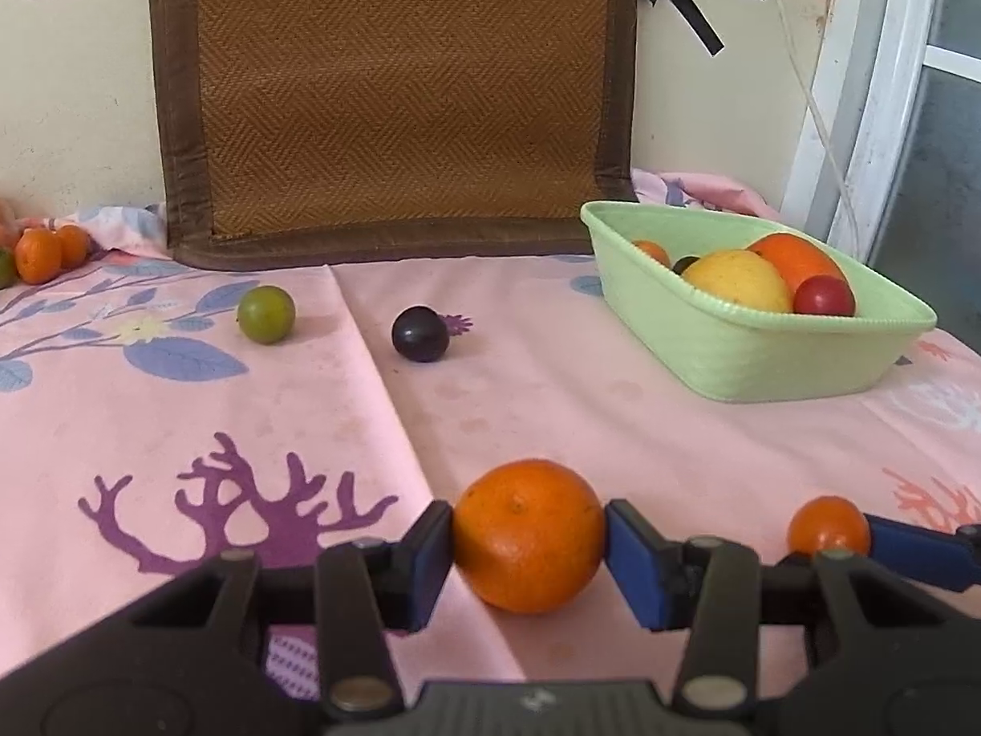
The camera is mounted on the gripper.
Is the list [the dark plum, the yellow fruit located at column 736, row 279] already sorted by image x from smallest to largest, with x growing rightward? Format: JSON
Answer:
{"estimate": "yes"}
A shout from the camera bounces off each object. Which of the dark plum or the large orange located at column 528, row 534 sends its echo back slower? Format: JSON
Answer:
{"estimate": "the dark plum"}
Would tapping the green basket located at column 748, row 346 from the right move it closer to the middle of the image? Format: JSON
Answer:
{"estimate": "yes"}
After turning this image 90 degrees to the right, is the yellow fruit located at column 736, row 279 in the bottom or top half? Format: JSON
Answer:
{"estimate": "bottom"}
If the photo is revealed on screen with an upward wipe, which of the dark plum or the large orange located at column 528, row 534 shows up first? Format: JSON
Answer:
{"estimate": "the large orange"}
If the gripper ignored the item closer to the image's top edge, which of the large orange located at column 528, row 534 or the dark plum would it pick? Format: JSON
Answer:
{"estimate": "the large orange"}
